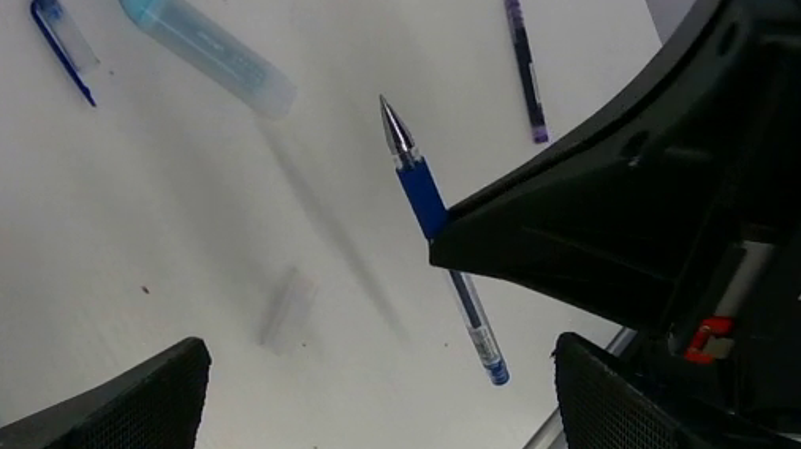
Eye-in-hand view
Q: Is my end effector aligned on the blue pen @ <410, 165> inside 3 cm? Answer yes or no.
A: yes
Q: How much does the wrist need to advance for the fingertips to be even with the blue pen @ <410, 165>?
A: Close to 7.5 cm.
Q: What's the fingertip-to-target distance if the target is the dark purple pen @ <523, 54>?
A: That's about 36.8 cm.
